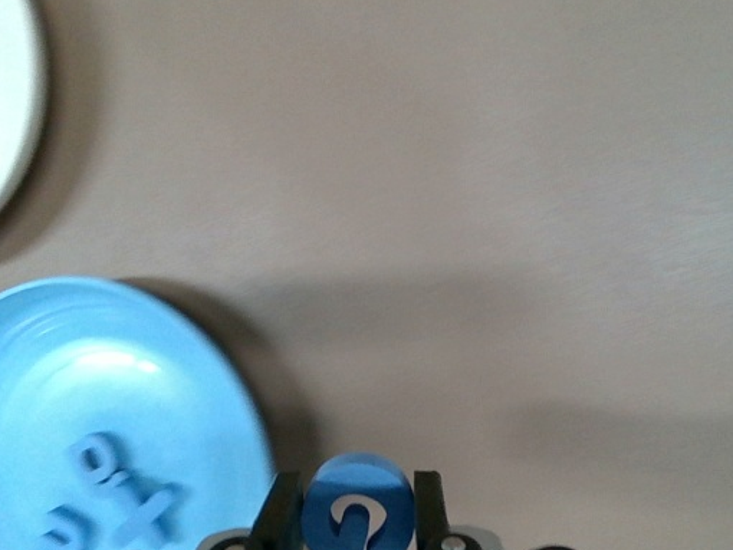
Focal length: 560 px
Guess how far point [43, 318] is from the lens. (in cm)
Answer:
Roughly 27.8 centimeters from the viewpoint.
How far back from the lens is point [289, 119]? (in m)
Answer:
Point [289, 119] sits about 0.265 meters away.
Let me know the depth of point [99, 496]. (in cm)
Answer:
About 28.1 centimeters from the camera.
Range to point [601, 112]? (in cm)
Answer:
Its depth is about 23.0 centimeters.
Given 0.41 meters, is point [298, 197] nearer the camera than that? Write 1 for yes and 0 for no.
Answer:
1
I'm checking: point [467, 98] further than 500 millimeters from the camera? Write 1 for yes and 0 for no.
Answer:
0
